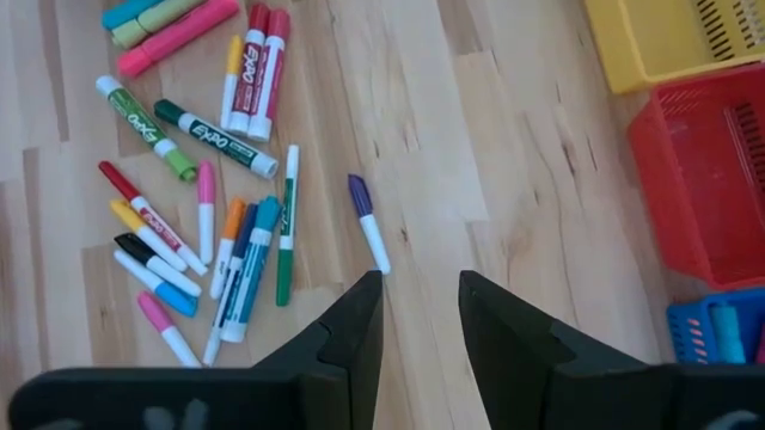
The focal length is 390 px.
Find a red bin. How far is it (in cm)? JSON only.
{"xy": [697, 141], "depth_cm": 33.2}
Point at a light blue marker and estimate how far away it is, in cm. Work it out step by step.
Location: (237, 318)
Opposite edges: (231, 342), (273, 196)
Size in the image = sqrt((273 - 231)^2 + (342 - 196)^2) = 152 px
Physical size: about 12.2 cm
Distance from the camera = focal length * physical size / size in the image = 390 * 12.2 / 152 = 31.3 cm
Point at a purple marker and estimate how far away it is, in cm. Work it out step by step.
Location: (360, 192)
Opposite edges: (354, 174), (384, 274)
Size in the image = sqrt((384 - 354)^2 + (274 - 174)^2) = 104 px
Physical size: about 8.7 cm
Distance from the camera = focal length * physical size / size in the image = 390 * 8.7 / 104 = 32.6 cm
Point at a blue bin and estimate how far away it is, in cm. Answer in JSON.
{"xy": [689, 318], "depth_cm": 29.2}
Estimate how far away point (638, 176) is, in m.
0.332
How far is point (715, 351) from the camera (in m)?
0.273
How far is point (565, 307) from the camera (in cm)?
32.2
